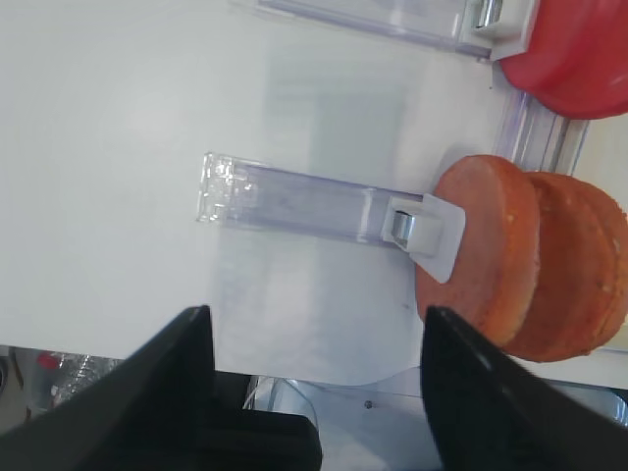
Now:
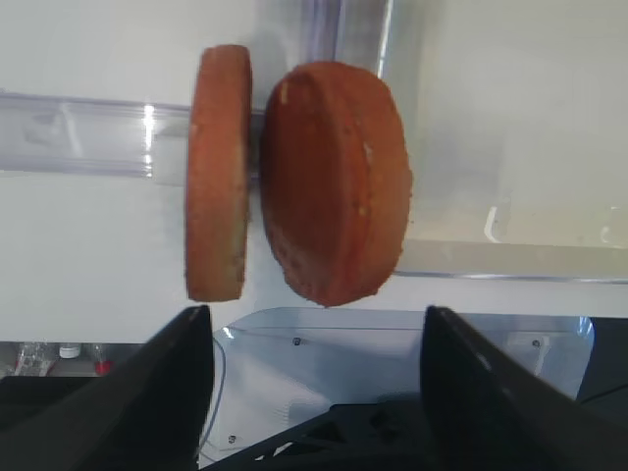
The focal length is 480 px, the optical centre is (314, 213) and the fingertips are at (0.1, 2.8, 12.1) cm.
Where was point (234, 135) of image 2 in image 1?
[534, 225]
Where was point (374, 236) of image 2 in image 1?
[615, 308]
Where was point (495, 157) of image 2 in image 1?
out of view
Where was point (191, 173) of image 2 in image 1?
[505, 249]
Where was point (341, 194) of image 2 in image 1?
[581, 275]
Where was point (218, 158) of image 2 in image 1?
[526, 240]
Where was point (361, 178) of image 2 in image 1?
[608, 264]
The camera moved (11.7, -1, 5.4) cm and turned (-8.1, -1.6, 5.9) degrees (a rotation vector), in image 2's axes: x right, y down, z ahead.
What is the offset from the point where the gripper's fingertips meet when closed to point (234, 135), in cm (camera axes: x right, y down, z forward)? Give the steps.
Same point in image 1: (534, 225)
Lens distortion: small
Corrected for the turn = (534, 225) rotated by (8.1, 1.6, -5.9) degrees = (549, 133)
Disparity in x = 549 - 234 = 315 px
Pixels from centre = 549 - 314 = 235 px
Depth = (focal length * move right - pixels from centre * move ahead) / disparity = (480 * 11.7 - 235 * 5.4) / 315 = (5616 - 1269) / 315 = 4347 / 315 = 13.8 cm
Right of the camera = (x - centre x) * depth / focal length = (234 - 314) * 13.8 / 480 = -2.3 cm
Down from the camera = (y - centre y) * depth / focal length = (135 - 213) * 13.8 / 480 = -2.2 cm
Offset = (right, down, depth) - fingertips = (-2.3, -2.2, 13.8) - (0.1, 2.8, 12.1) = (-2.4, -5.0, 1.7) cm
Between the fingers? no
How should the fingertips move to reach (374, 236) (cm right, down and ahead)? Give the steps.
Same point in image 1: (615, 308)
Lens distortion: small
Corrected for the turn = (615, 308) rotated by (8.1, 1.6, -5.9) degrees = (635, 208)
Disparity in x = 635 - 374 = 261 px
Pixels from centre = 635 - 314 = 321 px
Depth = (focal length * move right - pixels from centre * move ahead) / disparity = (480 * 11.7 - 321 * 5.4) / 261 = (5616 - 1733.4) / 261 = 3882.6 / 261 = 14.9 cm
Right of the camera = (x - centre x) * depth / focal length = (374 - 314) * 14.9 / 480 = 1.9 cm
Down from the camera = (y - centre y) * depth / focal length = (236 - 213) * 14.9 / 480 = 0.7 cm
Offset = (right, down, depth) - fingertips = (1.9, 0.7, 14.9) - (0.1, 2.8, 12.1) = (1.8, -2.1, 2.8) cm
Between the fingers? no
